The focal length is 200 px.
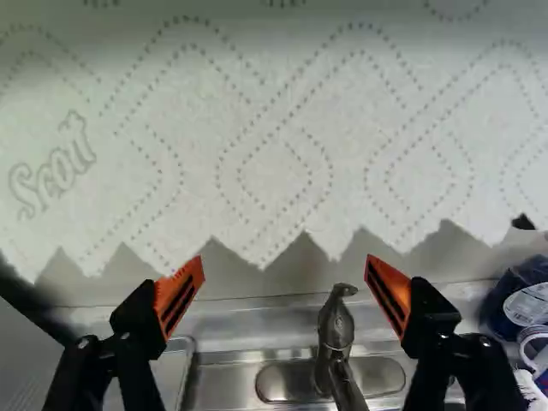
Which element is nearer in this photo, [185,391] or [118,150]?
[118,150]

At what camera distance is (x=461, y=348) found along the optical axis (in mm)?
101

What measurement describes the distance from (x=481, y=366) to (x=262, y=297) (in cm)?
34.9

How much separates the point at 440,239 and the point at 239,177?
0.393 metres

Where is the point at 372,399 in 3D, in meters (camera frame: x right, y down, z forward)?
(0.148, 0.307, 0.333)

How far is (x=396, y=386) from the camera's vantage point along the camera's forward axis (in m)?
0.343

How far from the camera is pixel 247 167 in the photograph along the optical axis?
54 mm

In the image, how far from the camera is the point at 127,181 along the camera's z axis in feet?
0.177

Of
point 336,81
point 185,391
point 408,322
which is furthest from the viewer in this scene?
point 185,391

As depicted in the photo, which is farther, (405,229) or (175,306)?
(175,306)

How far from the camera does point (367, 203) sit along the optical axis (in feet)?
0.185

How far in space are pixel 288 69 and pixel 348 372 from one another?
1.044 feet

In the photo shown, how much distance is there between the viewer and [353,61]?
0.164ft

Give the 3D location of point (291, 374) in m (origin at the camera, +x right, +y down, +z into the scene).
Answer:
(0.017, 0.290, 0.367)

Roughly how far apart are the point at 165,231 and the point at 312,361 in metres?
0.432

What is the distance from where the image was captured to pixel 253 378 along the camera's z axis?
37.1cm

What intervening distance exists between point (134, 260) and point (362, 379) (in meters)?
0.439

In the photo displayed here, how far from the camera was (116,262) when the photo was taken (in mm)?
339

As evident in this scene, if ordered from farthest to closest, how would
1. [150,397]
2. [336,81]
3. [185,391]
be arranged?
[185,391]
[150,397]
[336,81]

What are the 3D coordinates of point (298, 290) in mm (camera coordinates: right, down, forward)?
(31, 149, 395)

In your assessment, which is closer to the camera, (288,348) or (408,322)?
(408,322)

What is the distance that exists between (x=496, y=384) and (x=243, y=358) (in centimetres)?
41.5

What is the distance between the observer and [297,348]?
0.405 meters
